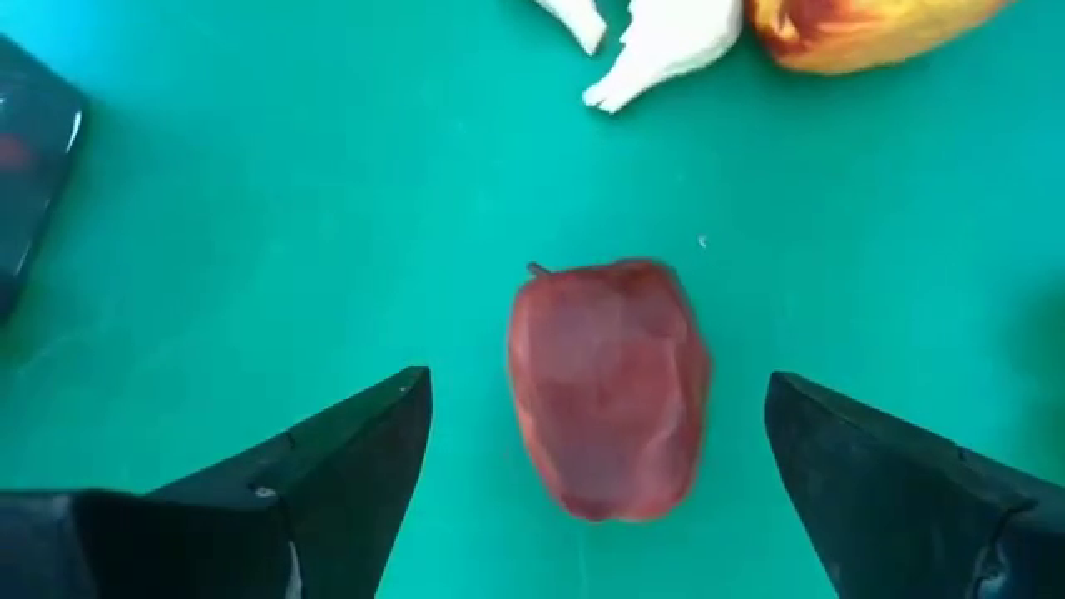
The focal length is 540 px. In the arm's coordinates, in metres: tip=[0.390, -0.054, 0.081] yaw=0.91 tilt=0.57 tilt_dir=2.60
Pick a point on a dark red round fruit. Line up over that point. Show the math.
Dark red round fruit: pixel (608, 386)
Going straight down, the gripper lands at: (585, 406)
Error right in the image ~ 0.006 m
Error up in the image ~ 0.006 m
Image right, in the arm's axes = (cos(yaw), sin(yaw)) = (cos(0.91), sin(0.91)) = (0.614, 0.790)
Image up, in the arm's axes = (-sin(yaw), cos(yaw)) = (-0.790, 0.614)
Move = error right * image right + error up * image up = 0.006 * (0.614, 0.790) + 0.006 * (-0.790, 0.614) = (-0.001, 0.008) m
Target = tip + move = (0.390, -0.054) + (-0.001, 0.008) = (0.389, -0.046) m
Distance to move = sqrt((-0.001)**2 + 0.008**2) = 0.008 m
Lined up already (within 0.02 m)? 0.008 < 0.02, so yes
